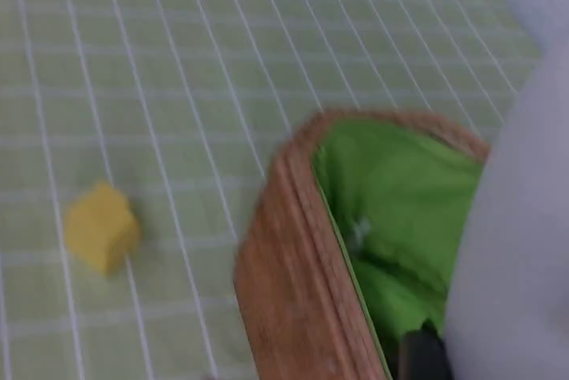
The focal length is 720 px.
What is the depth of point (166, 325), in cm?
50.3
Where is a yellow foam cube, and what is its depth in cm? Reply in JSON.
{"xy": [101, 226], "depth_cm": 49.3}
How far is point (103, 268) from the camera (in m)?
0.508
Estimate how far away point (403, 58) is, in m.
0.829
